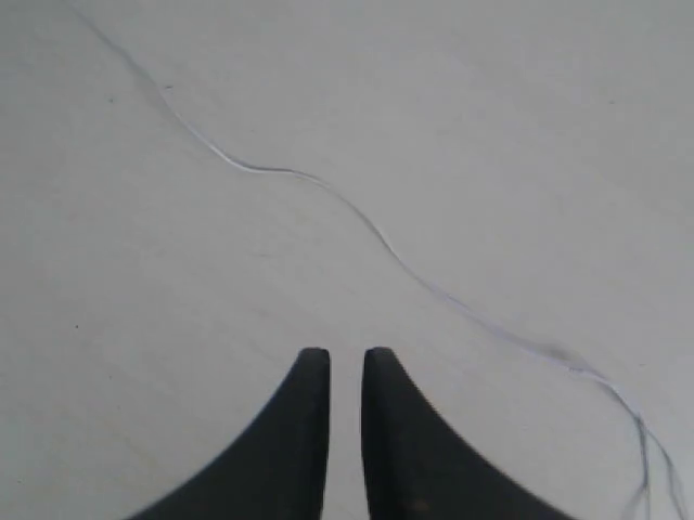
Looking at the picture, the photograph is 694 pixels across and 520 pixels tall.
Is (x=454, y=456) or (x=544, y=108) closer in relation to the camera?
(x=454, y=456)

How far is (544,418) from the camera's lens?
0.975 ft

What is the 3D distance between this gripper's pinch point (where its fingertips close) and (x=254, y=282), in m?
0.19

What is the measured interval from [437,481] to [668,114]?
302 millimetres

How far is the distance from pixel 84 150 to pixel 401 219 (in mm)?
181

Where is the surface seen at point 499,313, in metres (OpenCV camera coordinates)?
(0.086, 0.042, 0.298)

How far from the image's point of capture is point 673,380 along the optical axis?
0.30 meters

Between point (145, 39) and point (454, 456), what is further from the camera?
point (145, 39)

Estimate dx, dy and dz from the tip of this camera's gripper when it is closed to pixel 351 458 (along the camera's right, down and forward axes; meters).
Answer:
(0.004, 0.091, 0.179)

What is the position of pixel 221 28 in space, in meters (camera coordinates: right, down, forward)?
(-0.069, -0.118, 0.301)

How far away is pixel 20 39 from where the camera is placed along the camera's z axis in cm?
30.0

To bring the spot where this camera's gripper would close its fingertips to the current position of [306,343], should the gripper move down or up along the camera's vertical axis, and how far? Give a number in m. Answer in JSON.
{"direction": "down", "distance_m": 0.027}

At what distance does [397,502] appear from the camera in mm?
70

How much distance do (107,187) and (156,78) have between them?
2.63 inches

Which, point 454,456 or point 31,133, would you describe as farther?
point 31,133

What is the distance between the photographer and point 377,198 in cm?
30.0

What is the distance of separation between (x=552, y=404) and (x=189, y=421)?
7.93 inches

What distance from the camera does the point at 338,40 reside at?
11.84 inches

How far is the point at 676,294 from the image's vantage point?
0.30 m

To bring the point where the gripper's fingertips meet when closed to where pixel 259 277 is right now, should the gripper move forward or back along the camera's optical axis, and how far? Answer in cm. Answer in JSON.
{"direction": "forward", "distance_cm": 18.0}

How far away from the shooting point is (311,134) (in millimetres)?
300

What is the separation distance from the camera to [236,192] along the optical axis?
0.30 metres

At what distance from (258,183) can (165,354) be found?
4.29 inches

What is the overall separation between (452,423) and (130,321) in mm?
188

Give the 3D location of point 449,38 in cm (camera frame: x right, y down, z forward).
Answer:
(5.8, -11.2, 30.1)
